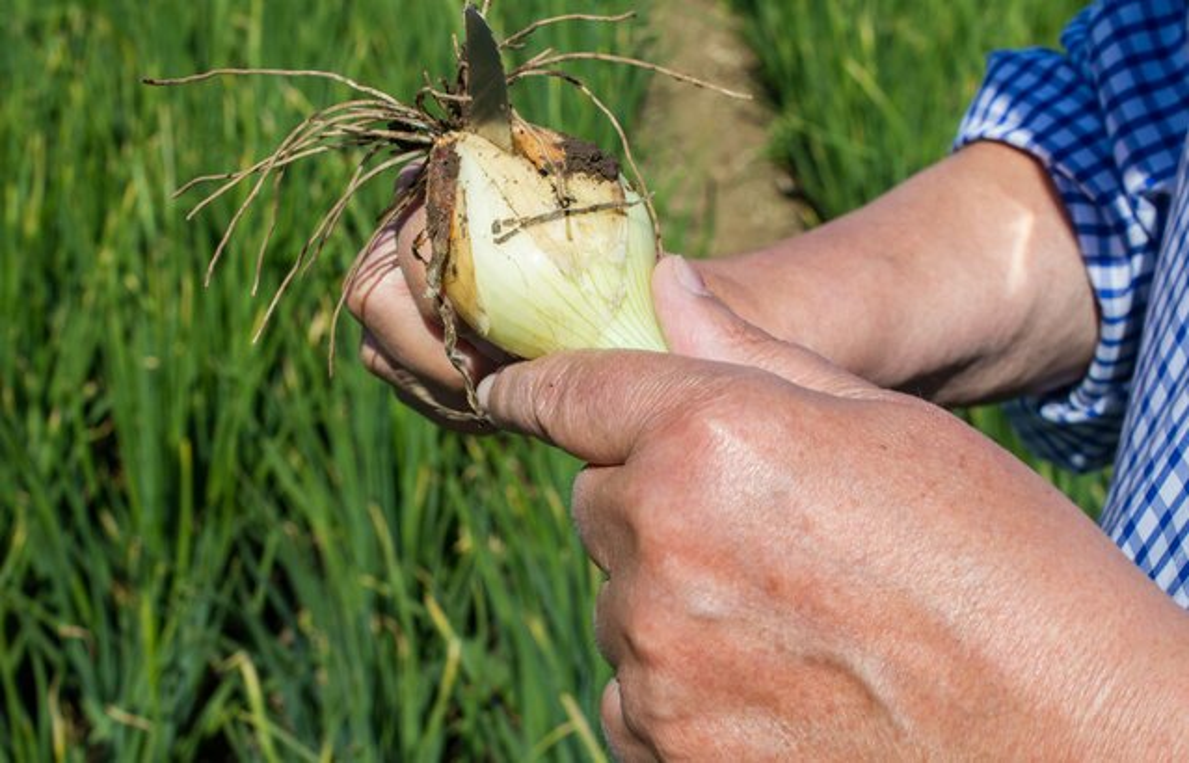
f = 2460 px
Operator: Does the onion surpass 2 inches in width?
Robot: yes
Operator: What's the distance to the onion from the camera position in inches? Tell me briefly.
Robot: I'd say 25.2 inches.
